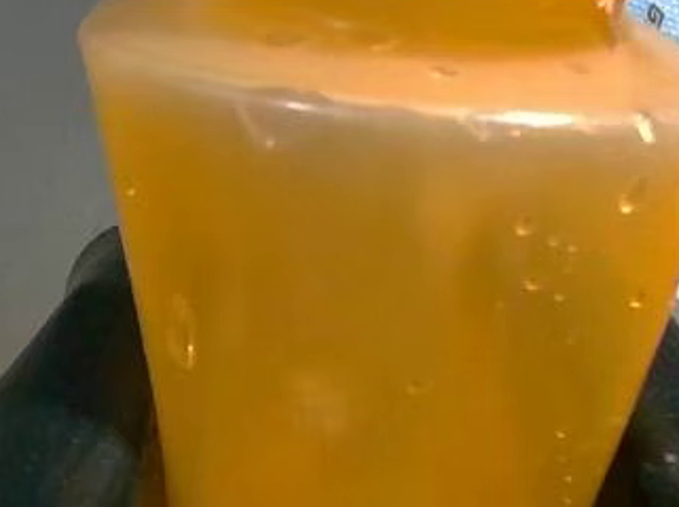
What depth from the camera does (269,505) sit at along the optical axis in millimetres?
64

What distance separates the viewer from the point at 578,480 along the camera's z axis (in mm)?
64

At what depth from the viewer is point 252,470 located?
63mm

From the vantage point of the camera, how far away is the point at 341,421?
6.0 cm

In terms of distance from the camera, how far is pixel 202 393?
61mm

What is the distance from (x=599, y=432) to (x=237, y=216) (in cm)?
3.0

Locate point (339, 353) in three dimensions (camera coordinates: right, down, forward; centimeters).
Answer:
(0.0, 0.7, 5.8)

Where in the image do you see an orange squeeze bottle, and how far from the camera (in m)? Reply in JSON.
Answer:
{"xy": [405, 315], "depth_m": 0.056}

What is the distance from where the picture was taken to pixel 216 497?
6.5 cm

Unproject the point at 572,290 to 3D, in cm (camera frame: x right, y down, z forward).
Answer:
(1.5, 0.2, 5.7)

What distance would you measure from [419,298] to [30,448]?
0.091 feet

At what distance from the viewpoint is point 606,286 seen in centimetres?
5.7

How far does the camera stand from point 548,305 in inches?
2.23
